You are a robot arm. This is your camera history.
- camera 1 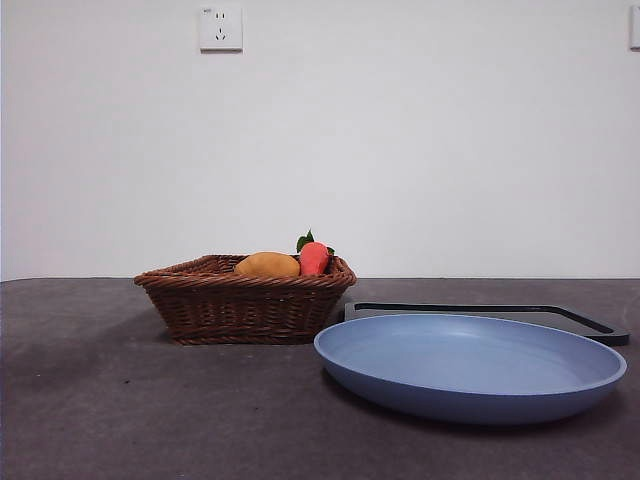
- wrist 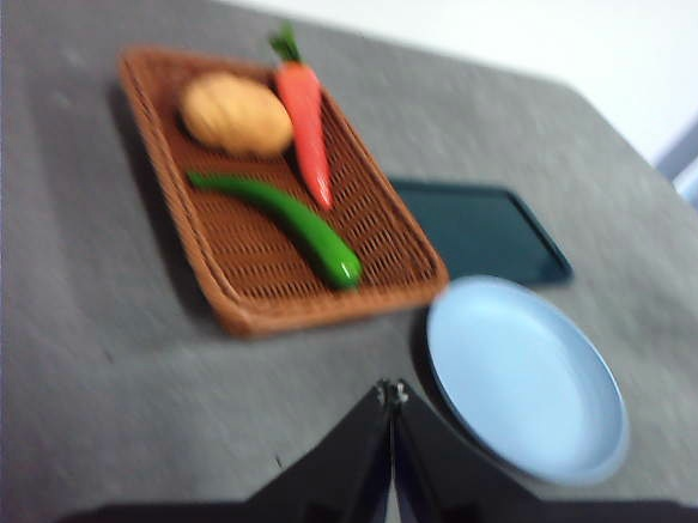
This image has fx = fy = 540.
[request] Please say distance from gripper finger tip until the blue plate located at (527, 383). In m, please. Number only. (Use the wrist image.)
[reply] 0.378
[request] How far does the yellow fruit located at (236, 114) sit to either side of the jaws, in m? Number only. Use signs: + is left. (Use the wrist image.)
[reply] 0.127
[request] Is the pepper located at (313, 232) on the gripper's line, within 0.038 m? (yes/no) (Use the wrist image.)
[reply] No.
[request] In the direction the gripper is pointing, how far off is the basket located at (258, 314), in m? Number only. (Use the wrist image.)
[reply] 0.180
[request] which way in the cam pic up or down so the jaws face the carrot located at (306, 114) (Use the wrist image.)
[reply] up
